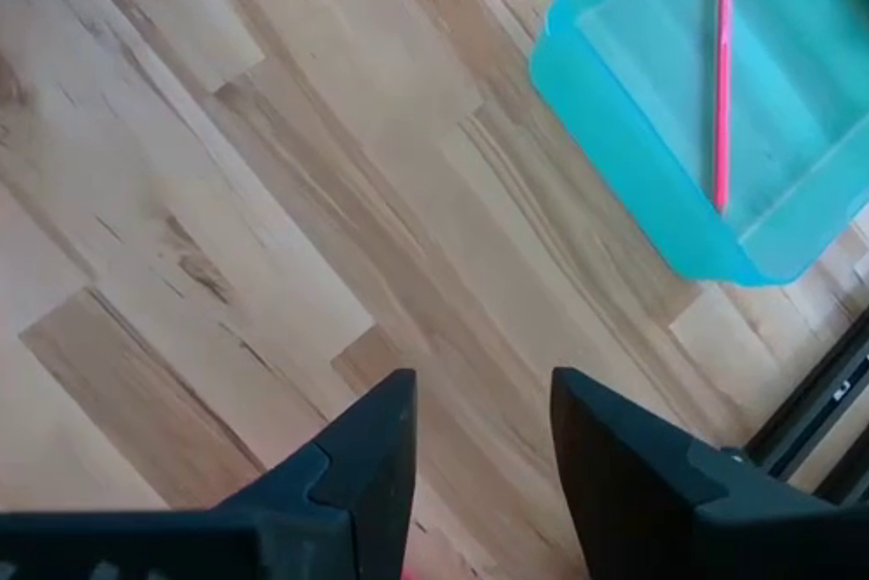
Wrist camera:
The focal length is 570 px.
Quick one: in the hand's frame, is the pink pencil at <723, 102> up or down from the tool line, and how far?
The TCP, moving up or down in the end effector's frame to center on the pink pencil at <723, 102>, needs to go 45 mm up.
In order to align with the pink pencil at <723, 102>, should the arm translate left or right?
To bring the tool in line with the pink pencil at <723, 102>, nudge it right.
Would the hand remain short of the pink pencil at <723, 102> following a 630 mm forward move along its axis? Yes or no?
No
